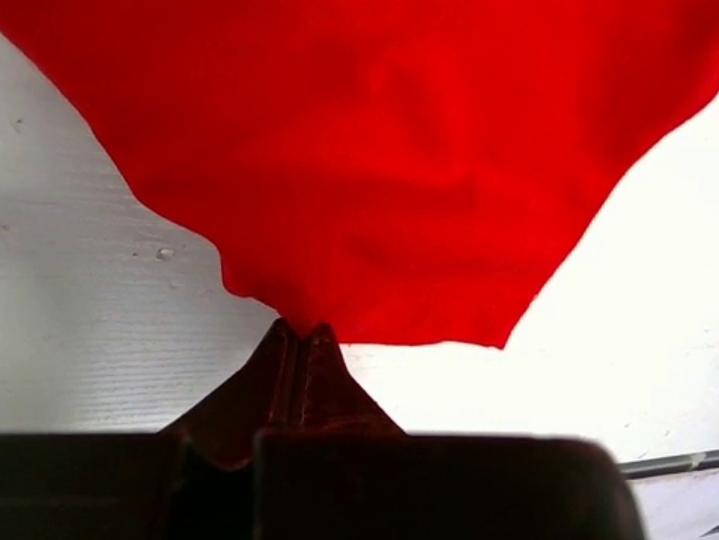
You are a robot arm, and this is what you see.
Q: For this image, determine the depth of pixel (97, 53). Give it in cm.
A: approximately 9.9 cm
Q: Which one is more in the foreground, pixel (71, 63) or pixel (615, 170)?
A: pixel (71, 63)
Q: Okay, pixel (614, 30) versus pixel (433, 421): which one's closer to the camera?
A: pixel (614, 30)
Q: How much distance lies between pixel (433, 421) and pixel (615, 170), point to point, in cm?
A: approximately 11.6 cm
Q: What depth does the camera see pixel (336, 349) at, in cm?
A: approximately 12.1 cm
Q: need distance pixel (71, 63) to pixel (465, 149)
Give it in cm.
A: approximately 8.4 cm
